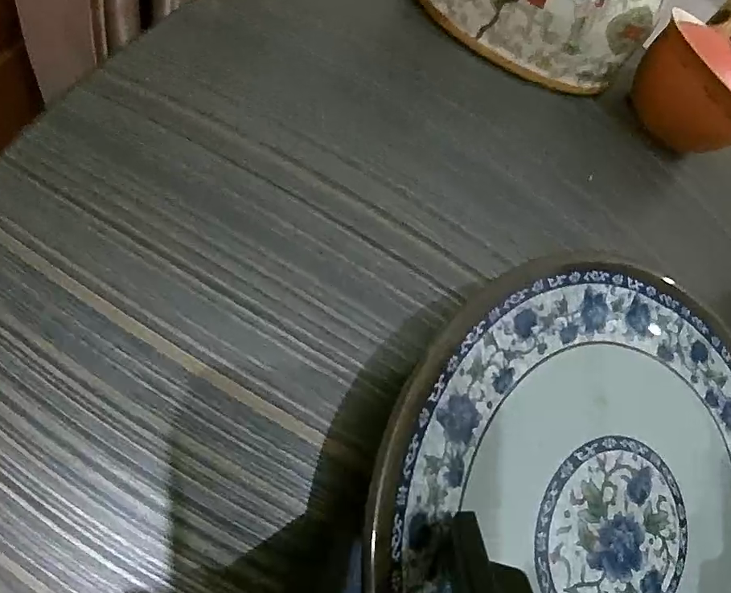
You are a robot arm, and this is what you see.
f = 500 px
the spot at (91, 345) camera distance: 12.8 cm
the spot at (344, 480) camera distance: 13.2 cm
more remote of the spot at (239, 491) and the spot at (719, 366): the spot at (719, 366)
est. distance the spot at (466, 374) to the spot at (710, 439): 12.7 cm
